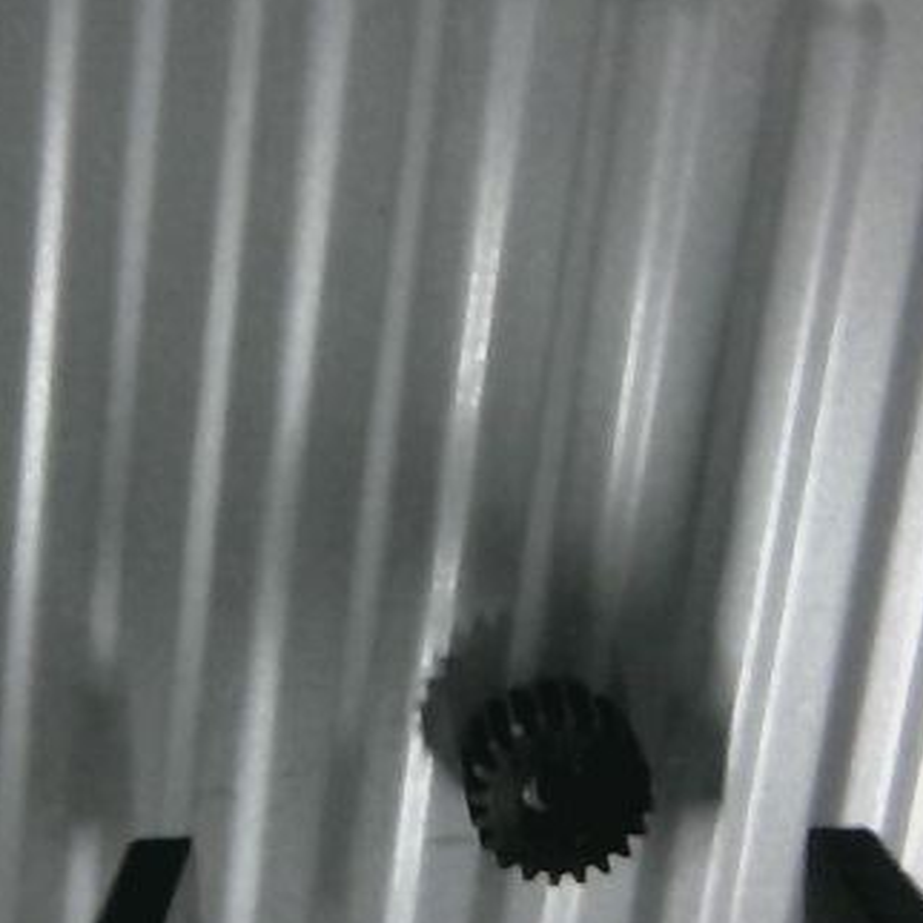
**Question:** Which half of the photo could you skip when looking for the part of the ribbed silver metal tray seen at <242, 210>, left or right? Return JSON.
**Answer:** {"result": "right"}

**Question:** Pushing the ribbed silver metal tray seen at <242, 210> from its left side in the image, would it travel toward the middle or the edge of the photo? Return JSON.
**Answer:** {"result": "the middle"}

